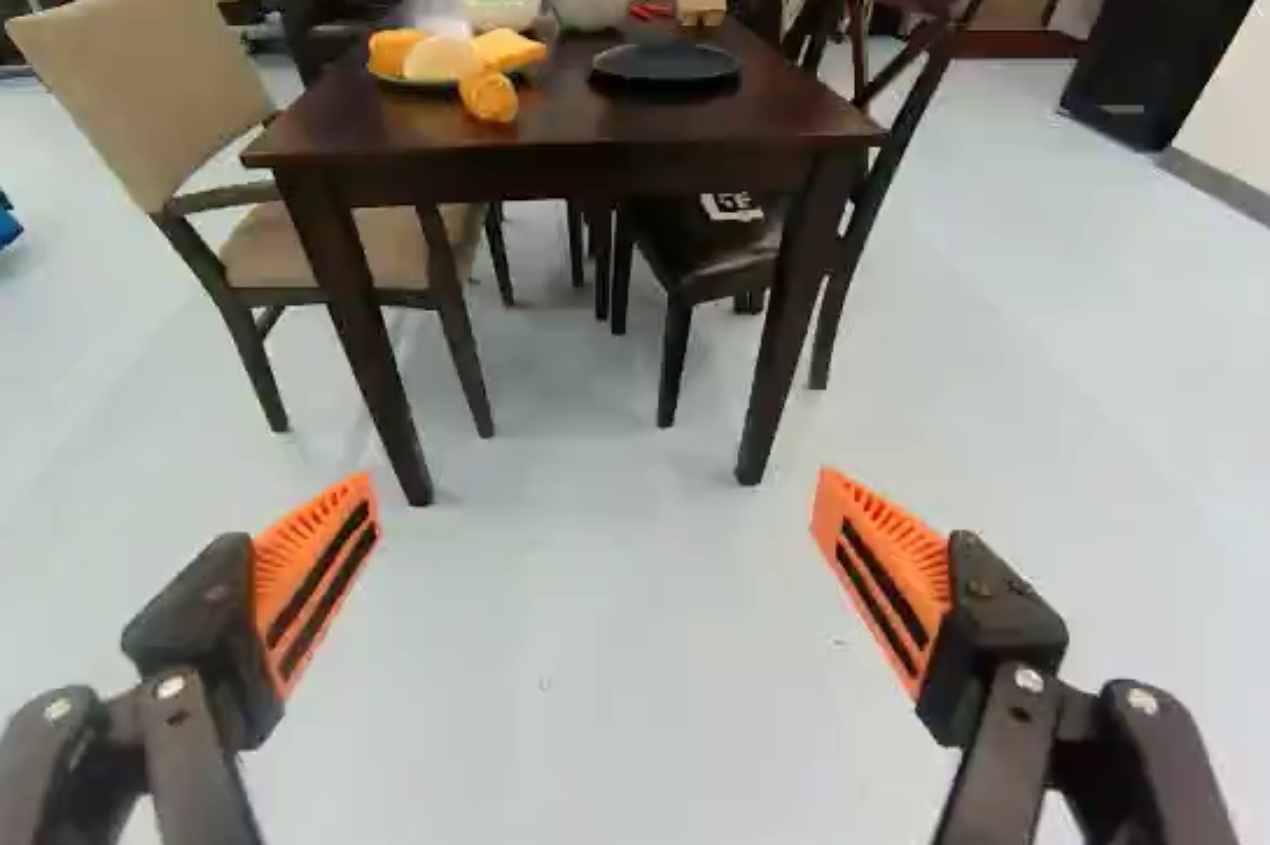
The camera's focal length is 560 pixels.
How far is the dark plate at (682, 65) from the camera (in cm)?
92.2
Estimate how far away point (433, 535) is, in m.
1.114
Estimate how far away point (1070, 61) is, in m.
3.917
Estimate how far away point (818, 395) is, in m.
1.392
